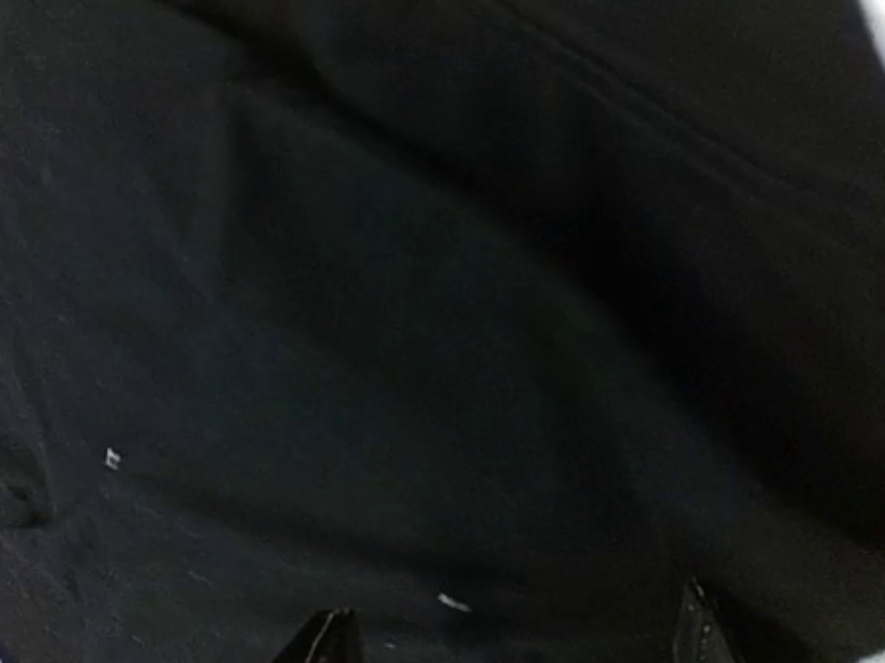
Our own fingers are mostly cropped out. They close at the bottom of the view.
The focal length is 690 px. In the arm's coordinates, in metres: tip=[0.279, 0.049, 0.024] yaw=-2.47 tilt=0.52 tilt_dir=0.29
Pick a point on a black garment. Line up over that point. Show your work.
Black garment: at (407, 192)
Where the gripper would land: (562, 582)
Offset right in the picture ≈ -0.027 m
Offset up in the picture ≈ 0.062 m
Picture right, in the arm's axes = (cos(yaw), sin(yaw)) = (cos(-2.47), sin(-2.47)) = (-0.783, -0.622)
Picture up, in the arm's axes = (-sin(yaw), cos(yaw)) = (0.622, -0.783)
Move = offset right · picture right + offset up · picture up = -0.027 · (-0.783, -0.622) + 0.062 · (0.622, -0.783) = (0.060, -0.032) m
Goal = tip + move = (0.279, 0.049) + (0.060, -0.032) = (0.339, 0.017) m
Distance to move = √(0.060² + (-0.032)²) = 0.068 m
Lined up before moving (within 0.02 m)? 0.068 ≥ 0.02, so no
